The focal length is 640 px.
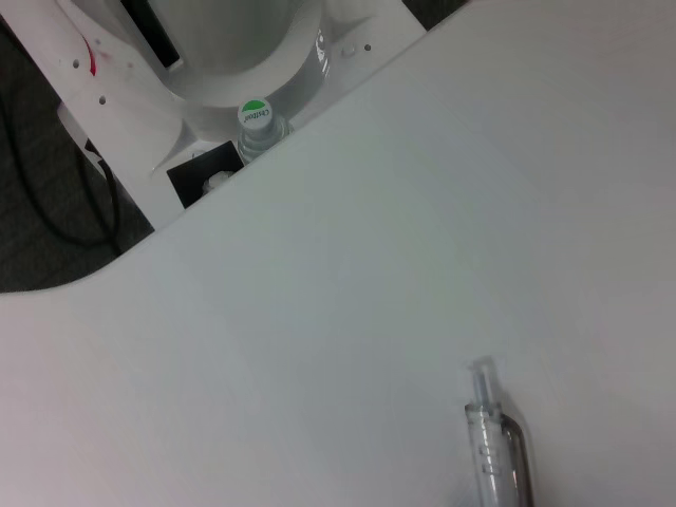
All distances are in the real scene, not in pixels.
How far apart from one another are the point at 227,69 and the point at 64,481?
1.593 ft

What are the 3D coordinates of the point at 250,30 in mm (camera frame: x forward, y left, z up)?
(592, 87, 207)

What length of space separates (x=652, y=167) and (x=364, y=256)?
0.097 m

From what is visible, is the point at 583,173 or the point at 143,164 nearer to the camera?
the point at 583,173

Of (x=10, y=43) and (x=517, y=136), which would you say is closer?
(x=517, y=136)

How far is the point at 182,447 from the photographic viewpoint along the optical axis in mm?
198

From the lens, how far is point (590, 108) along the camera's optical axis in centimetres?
21.3

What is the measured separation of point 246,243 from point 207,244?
1.3cm

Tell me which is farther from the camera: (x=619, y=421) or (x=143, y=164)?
(x=143, y=164)

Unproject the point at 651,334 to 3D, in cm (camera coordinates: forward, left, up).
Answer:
(20.0, -9.5, -2.5)

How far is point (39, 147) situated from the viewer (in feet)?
3.208

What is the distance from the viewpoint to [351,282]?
0.206m

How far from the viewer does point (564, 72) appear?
216mm

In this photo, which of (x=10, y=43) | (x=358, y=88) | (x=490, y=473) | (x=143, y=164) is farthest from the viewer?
(x=10, y=43)

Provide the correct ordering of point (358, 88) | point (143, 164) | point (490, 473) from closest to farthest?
point (490, 473) → point (358, 88) → point (143, 164)

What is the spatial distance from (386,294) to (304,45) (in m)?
0.501

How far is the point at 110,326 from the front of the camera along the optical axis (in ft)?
0.672

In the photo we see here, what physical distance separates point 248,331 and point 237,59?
1.516 ft

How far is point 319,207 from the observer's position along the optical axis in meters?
0.210

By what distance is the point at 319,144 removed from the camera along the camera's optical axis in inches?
8.41

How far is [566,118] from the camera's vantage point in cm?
21.3

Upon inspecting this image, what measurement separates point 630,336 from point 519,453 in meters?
0.051

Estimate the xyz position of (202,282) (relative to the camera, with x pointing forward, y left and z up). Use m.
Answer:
(0.207, 0.046, -0.009)
